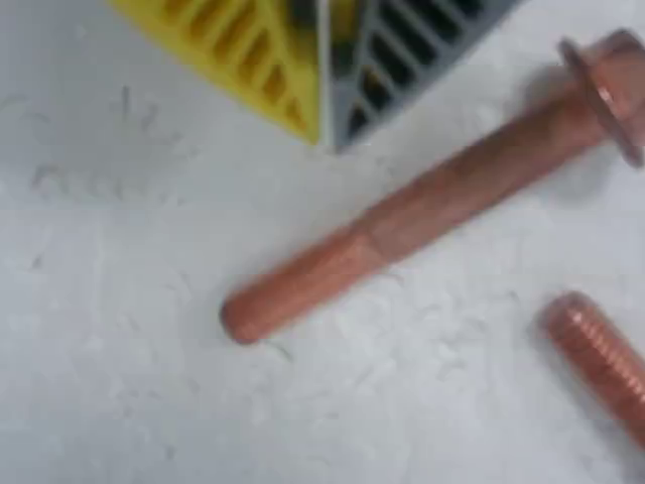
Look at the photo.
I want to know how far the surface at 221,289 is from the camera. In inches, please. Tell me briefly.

The estimated depth of the surface at 221,289 from the camera is 6.6 in.

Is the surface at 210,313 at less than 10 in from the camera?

Yep.

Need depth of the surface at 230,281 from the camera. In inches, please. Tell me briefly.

Seen from the camera, the surface at 230,281 lies at a depth of 6.6 in.

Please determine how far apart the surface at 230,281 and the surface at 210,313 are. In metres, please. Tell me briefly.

Going straight from the surface at 230,281 to the surface at 210,313 covers 0.013 m.

